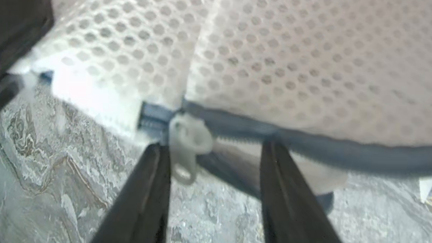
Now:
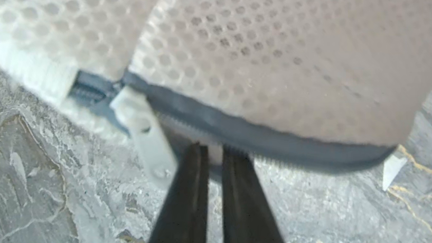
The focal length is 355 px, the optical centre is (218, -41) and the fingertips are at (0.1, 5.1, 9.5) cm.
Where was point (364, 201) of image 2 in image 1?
[404, 215]
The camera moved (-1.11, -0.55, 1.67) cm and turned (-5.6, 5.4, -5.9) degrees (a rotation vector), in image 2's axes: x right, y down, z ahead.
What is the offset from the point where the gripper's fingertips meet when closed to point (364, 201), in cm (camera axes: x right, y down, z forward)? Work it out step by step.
Match in image 1: (404, 215)
Lens distortion: small
With the camera's turn undone = (404, 215) rotated by (5.6, -5.4, 5.9) degrees = (331, 171)
Disparity in x = 331 - 364 = -33 px
Pixels from centre = 331 - 218 = 113 px
Depth = (focal length · move right - pixels from centre · move ahead) / disparity = (355 · (-1.11) - 113 · 1.67) / (-33) = (-394.05 - 188.71) / (-33) = -582.76 / (-33) = 17.7 cm
Right of the camera ≈ 7.4 cm
Down from the camera ≈ 11.3 cm
From the fingertips = (right, down, depth) - fingertips = (7.4, 11.3, 17.7) - (0.1, 5.1, 9.5) = (7.3, 6.2, 8.2) cm
If I closed now, would that point be between the fingertips? no
